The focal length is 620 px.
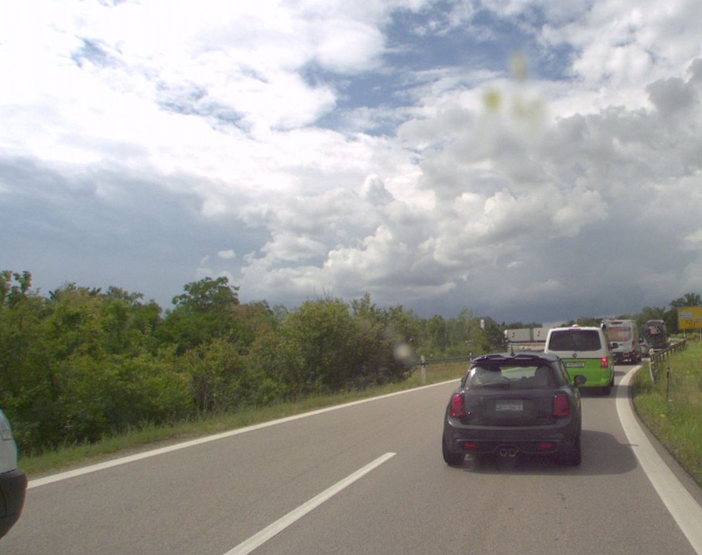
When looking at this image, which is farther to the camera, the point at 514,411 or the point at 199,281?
the point at 199,281

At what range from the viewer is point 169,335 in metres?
67.7

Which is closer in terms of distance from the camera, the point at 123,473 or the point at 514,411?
the point at 514,411

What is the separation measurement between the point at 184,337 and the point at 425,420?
58.6 meters

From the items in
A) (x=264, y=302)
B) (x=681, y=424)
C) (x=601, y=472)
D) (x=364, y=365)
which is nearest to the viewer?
(x=601, y=472)

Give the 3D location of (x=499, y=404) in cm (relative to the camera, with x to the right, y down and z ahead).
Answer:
(177, 149, 712)

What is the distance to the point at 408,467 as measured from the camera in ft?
24.3

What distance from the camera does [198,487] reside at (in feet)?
23.9

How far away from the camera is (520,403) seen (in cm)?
701

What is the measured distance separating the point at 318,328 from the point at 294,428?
1761 cm

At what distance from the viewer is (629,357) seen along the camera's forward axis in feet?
103

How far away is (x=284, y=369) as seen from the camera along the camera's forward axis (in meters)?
29.9

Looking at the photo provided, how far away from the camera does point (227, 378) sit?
24.7 meters

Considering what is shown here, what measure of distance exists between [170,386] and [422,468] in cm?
1493

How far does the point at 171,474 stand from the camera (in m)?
8.20

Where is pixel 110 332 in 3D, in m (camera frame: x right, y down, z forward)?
(-7.54, 1.92, 22.77)

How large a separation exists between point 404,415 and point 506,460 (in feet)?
19.1

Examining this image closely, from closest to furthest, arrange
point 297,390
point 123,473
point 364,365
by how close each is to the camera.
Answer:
point 123,473
point 297,390
point 364,365

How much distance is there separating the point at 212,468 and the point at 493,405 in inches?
146

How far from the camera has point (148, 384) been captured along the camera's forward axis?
1994 centimetres

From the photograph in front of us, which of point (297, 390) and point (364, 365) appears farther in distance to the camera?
point (364, 365)

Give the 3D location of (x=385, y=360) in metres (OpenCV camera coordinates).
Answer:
(1.81, 4.10, 31.08)

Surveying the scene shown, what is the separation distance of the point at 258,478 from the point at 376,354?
23.1m
